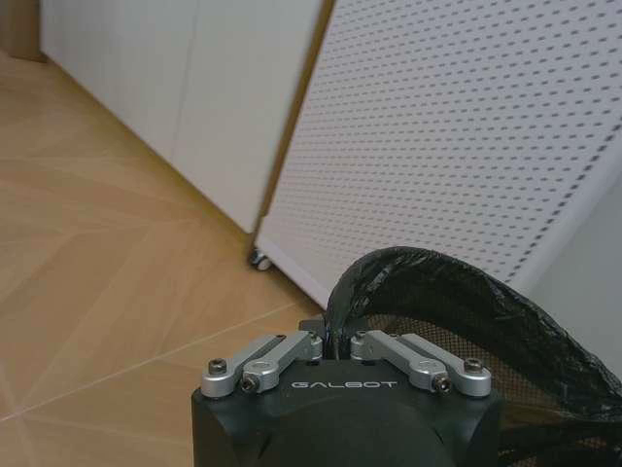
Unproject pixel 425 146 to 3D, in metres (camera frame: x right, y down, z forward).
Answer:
(0.192, -0.157, 0.644)

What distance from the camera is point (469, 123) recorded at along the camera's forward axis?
0.592m

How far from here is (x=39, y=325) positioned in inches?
25.20

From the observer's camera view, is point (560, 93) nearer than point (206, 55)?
Yes

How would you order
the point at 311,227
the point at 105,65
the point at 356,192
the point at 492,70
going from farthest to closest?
the point at 105,65, the point at 311,227, the point at 356,192, the point at 492,70

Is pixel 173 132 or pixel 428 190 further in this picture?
pixel 173 132

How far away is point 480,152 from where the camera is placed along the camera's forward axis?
1.930 ft

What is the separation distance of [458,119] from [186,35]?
0.778 meters

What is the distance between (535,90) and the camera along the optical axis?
0.528 m

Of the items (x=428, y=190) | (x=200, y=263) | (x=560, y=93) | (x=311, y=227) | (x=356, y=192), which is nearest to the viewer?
(x=560, y=93)

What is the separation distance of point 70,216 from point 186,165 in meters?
0.330

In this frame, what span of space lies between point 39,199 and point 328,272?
72.0 cm

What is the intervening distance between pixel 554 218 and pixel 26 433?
77.5 centimetres

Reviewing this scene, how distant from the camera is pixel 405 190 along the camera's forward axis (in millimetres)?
681

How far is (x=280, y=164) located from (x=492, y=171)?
464mm

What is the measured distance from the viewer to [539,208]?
0.547m

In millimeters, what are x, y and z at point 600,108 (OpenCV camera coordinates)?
(369, -168, 486)

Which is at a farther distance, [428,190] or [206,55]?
[206,55]

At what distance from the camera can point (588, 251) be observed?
917mm

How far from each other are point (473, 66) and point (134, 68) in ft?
3.489

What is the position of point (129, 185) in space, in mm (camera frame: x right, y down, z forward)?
(-535, -159, 1126)

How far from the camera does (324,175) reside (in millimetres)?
797

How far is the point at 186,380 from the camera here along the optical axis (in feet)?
2.127
